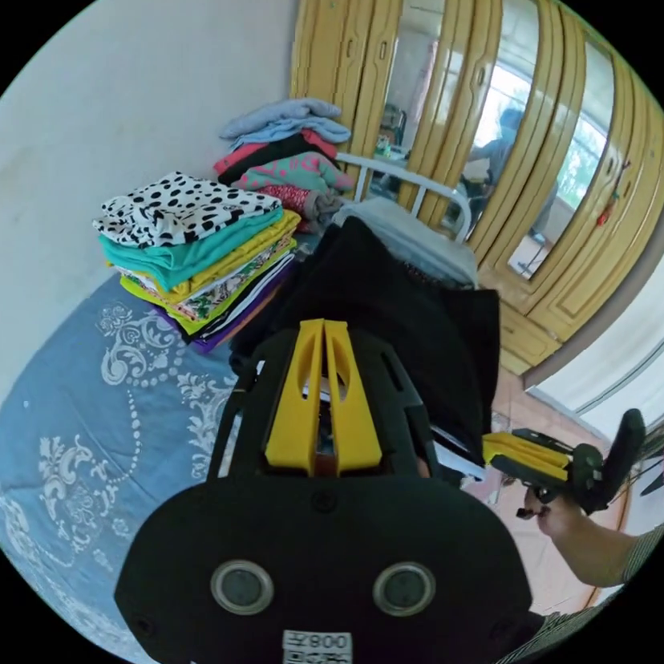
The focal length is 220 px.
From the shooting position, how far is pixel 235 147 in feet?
2.703

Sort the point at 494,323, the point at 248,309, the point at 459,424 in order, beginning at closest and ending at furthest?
1. the point at 459,424
2. the point at 494,323
3. the point at 248,309

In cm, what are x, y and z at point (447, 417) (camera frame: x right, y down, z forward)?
(16.7, 12.2, 28.6)

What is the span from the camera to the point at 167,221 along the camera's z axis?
30.2 cm

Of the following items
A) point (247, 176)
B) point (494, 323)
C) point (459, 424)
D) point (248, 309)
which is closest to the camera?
point (459, 424)

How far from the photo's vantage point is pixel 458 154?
2.804 ft

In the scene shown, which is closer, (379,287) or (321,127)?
(379,287)

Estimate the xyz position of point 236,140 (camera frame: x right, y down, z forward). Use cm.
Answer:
(-47.0, -95.6, 81.8)

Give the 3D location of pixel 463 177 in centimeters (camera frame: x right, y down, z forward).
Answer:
(75.7, -87.0, 97.3)

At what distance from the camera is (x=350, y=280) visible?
336 mm

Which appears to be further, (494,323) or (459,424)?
(494,323)

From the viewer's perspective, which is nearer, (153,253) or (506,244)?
(153,253)

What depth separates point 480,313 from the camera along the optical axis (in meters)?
0.471

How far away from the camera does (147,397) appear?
0.458m

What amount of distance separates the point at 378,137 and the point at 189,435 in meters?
1.537

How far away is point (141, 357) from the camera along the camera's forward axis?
51.7 centimetres

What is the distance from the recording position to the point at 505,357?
1584 mm

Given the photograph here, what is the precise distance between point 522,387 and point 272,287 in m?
2.187

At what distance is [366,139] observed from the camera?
0.952 metres

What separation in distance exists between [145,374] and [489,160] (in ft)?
5.741

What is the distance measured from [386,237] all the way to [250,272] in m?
0.397

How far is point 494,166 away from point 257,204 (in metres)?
1.255

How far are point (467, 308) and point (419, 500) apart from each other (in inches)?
21.36
